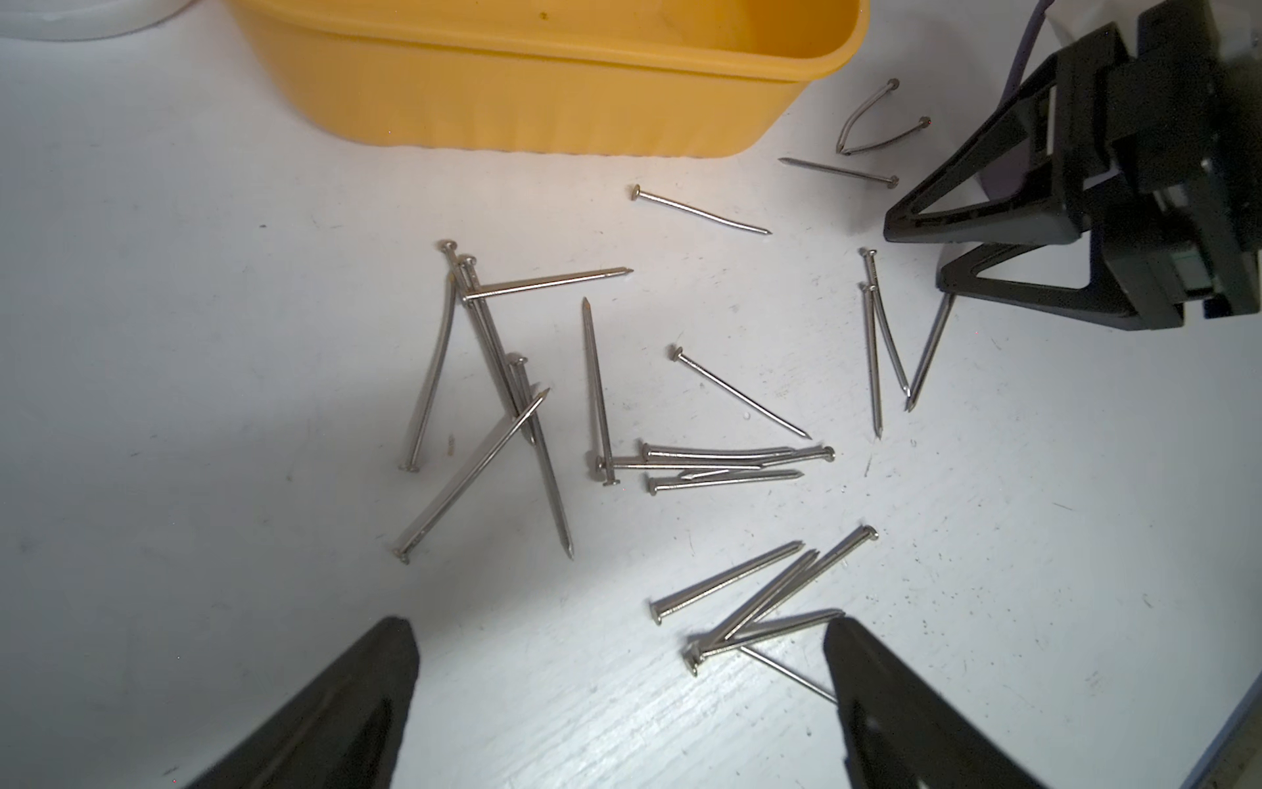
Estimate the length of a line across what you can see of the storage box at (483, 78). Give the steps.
Real size ≈ 19.8 cm
Edges: (272, 78), (821, 78)
Size in pixels = 821 - 272 = 549 px
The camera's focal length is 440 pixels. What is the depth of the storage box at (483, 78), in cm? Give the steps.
Distance from the camera = focal length * real size / size in pixels = 440 * 19.8 / 549 = 15.9 cm
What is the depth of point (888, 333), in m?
0.232
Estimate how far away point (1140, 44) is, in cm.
16.5
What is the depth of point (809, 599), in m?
0.190
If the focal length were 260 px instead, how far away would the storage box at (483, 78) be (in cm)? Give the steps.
Distance from the camera = focal length * real size / size in pixels = 260 * 19.8 / 549 = 9.4 cm
